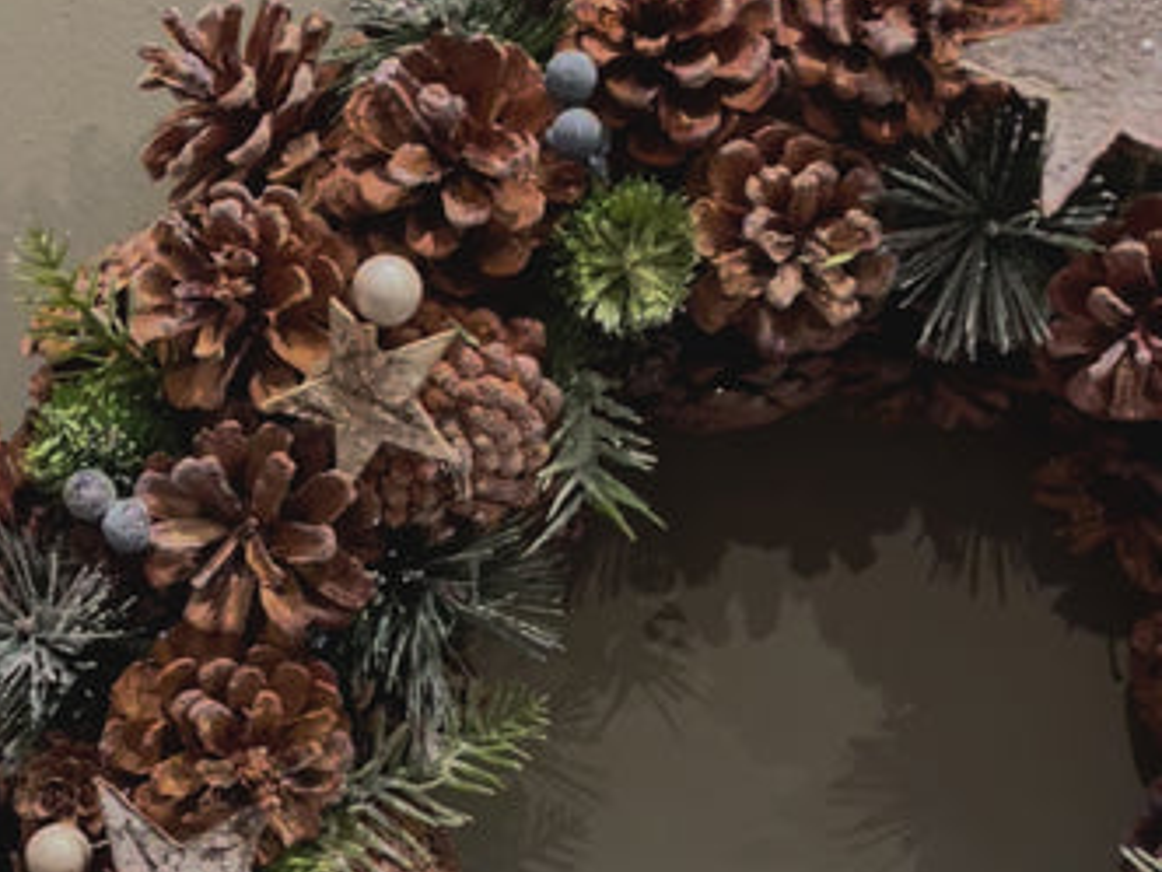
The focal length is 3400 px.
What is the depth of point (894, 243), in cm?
71.5
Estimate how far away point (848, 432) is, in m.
0.791
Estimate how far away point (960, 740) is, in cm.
79.4
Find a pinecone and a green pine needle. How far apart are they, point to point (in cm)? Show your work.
Pinecone: pixel (890, 12), depth ≈ 69.4 cm
Green pine needle: pixel (985, 229), depth ≈ 71.4 cm
Offset in the image plane ≈ 4.6 cm
Depth offset = 71.4 − 69.4 = 2.0 cm
Straight-line distance = √(offset in the image plane² + depth offset²) = √(4.6² + 2.0²) = 5.0 cm
